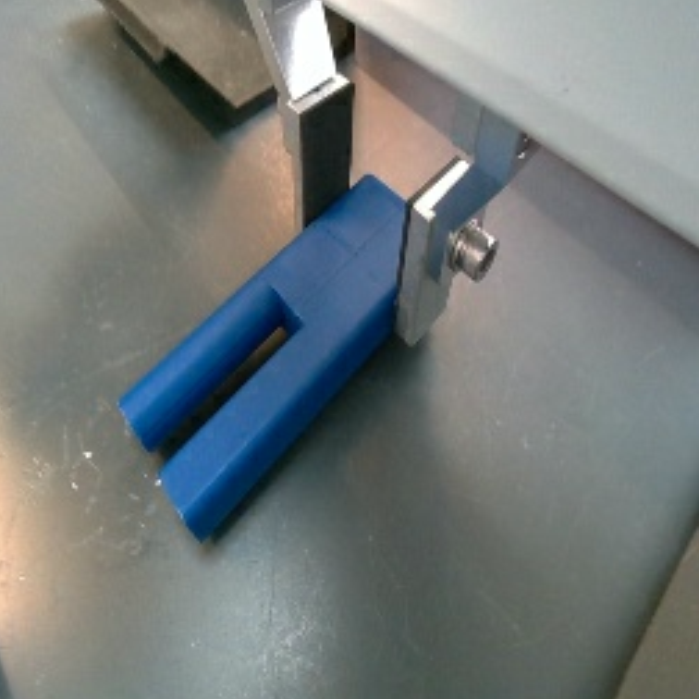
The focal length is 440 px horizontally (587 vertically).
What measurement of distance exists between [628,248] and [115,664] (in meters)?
0.205

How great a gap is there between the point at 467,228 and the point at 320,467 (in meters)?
0.067

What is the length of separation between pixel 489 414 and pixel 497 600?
0.140ft

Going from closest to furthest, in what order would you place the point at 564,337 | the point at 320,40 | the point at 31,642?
1. the point at 31,642
2. the point at 320,40
3. the point at 564,337

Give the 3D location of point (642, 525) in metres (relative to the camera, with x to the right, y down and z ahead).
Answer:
(0.085, 0.038, 0.127)

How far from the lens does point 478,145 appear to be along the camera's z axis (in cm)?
10.6

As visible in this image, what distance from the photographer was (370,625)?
112 mm

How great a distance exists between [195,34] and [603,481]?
237 millimetres

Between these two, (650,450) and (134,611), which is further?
(650,450)

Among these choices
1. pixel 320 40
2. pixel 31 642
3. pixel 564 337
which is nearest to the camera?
pixel 31 642

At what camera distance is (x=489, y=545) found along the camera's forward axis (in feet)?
0.402

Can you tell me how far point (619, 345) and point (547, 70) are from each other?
0.384 ft

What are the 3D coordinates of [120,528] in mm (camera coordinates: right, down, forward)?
(-65, 38, 120)

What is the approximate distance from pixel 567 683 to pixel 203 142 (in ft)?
0.655

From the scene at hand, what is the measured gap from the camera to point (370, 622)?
4.43 inches

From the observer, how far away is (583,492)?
130 millimetres

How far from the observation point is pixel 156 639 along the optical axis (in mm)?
109

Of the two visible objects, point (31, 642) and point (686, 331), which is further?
point (686, 331)

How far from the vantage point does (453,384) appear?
0.145 meters

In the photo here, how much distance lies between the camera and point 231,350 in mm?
138

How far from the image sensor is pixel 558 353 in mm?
152

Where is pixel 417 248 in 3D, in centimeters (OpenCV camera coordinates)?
(1.9, -2.1, 11.9)

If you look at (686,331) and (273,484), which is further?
(686,331)
